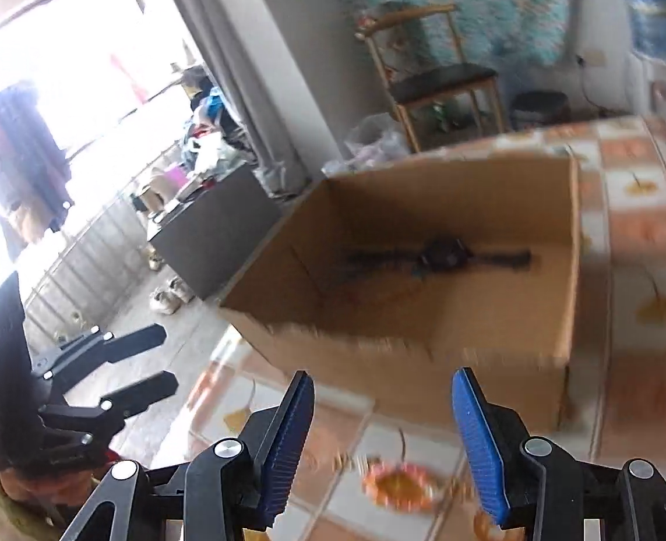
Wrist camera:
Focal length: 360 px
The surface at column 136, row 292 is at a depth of 217.5 cm.
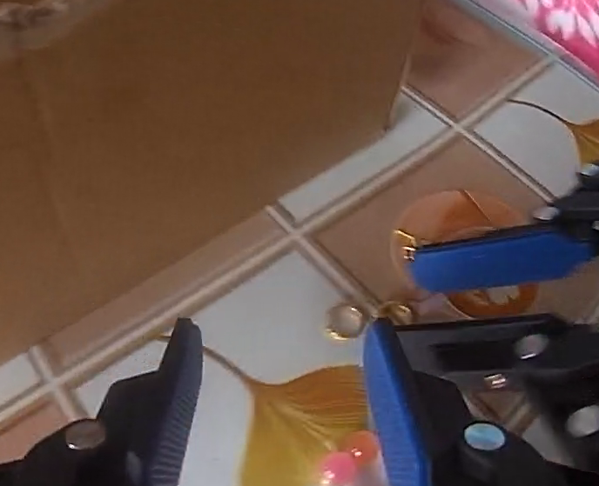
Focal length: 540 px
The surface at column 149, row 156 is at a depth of 13.0 cm.
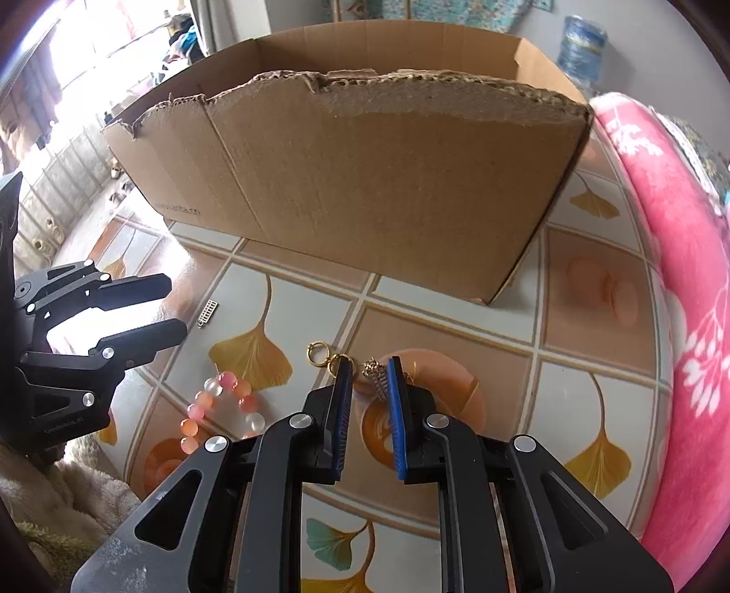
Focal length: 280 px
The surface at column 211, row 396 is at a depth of 12.1 cm.
